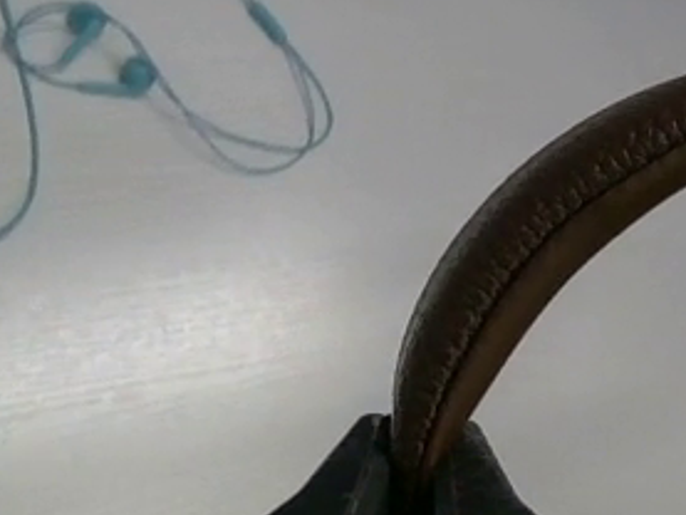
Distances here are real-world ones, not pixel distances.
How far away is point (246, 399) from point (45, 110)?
0.520 feet

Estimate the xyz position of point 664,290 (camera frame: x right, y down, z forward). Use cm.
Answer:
(20.3, 2.1, 59.5)

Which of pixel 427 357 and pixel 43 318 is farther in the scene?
pixel 43 318

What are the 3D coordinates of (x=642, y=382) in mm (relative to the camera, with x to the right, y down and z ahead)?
(178, 74, 558)

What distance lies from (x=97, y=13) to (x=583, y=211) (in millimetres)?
411

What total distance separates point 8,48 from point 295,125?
0.139 meters

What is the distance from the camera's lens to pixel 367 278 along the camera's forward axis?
0.501 m

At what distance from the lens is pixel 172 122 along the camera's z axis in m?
0.485

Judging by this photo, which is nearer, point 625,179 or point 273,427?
point 625,179

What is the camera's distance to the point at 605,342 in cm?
55.6

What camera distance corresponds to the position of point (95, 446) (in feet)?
1.348

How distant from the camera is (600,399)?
1.770 ft

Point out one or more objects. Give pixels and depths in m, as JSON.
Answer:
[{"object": "headband", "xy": [647, 144], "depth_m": 0.118}]

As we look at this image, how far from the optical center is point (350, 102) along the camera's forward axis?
53.9 cm

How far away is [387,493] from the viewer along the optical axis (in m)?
0.111

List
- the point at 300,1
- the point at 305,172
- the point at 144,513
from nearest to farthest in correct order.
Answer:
the point at 144,513 < the point at 305,172 < the point at 300,1

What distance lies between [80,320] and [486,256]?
336 millimetres

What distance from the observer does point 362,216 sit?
514 mm
